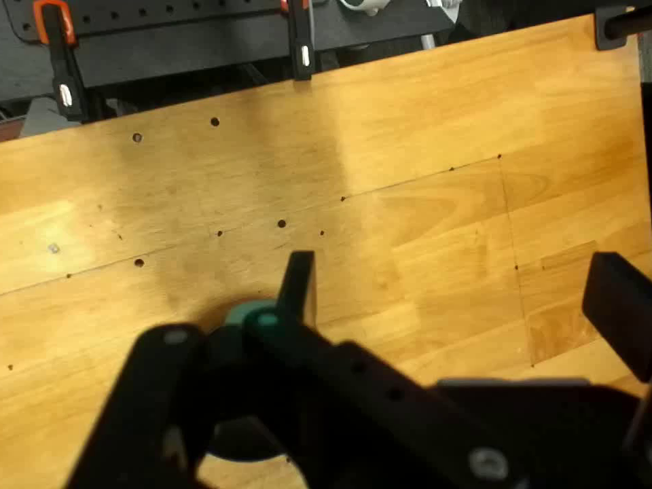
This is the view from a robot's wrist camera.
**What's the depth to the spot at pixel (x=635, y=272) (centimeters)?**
Around 13.5 cm.

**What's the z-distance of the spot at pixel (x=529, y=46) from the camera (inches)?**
Around 24.6 in.

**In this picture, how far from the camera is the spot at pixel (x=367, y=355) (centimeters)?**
Around 9.4 cm.

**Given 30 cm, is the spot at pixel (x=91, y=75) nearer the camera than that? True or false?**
False.

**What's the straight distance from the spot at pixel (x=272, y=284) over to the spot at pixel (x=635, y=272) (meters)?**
Around 0.490 m.

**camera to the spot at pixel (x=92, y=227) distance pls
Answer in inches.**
Around 21.9 in.

